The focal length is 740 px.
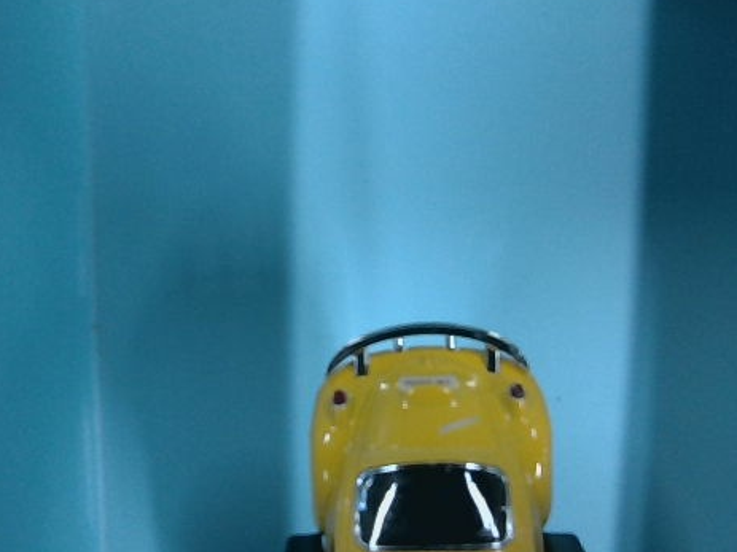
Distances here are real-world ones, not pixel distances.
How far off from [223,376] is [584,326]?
0.109 m

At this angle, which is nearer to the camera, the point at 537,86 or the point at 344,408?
the point at 344,408

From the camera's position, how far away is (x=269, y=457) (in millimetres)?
225

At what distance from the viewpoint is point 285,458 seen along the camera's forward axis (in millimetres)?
225

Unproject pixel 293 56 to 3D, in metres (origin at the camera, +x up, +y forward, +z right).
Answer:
(0.062, 0.212, -0.021)

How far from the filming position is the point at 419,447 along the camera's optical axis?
0.133m

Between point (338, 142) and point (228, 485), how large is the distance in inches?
4.34

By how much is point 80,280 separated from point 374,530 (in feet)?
0.447

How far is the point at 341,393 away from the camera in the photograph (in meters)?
0.147

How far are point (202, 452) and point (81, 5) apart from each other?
13.4 cm

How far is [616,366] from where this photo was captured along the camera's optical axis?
218mm

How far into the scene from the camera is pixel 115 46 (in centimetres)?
21.2

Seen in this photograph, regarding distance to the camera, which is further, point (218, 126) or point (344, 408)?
point (218, 126)

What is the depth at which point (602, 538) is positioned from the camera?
22.5 centimetres

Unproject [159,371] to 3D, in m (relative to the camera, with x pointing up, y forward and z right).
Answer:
(-0.029, 0.222, -0.063)

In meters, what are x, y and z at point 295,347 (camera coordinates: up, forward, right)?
(-0.022, 0.221, -0.022)

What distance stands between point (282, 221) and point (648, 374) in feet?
0.388

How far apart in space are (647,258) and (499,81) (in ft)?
0.220

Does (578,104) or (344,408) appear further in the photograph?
(578,104)

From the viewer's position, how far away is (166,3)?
0.212 meters

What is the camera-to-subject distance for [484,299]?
0.713ft
